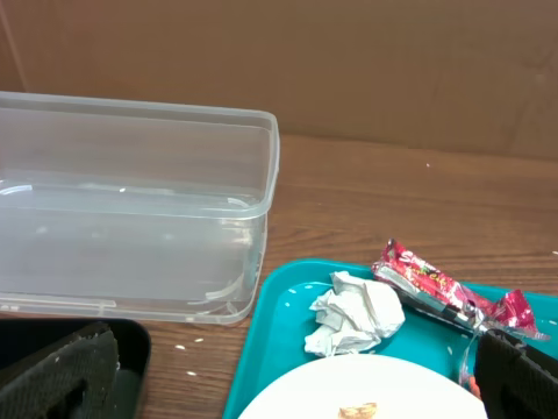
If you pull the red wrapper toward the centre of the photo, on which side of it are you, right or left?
left

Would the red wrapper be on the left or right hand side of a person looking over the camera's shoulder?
right

